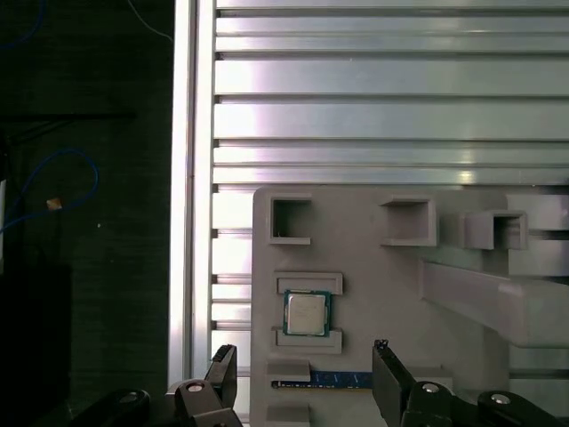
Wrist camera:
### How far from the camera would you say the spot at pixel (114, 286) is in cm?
about 116.0 centimeters

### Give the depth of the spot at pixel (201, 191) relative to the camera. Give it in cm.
about 31.0 centimeters

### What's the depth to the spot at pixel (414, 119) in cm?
about 30.9 centimeters

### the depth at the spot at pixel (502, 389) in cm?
about 29.2 centimeters

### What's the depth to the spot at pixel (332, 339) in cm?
about 28.5 centimeters

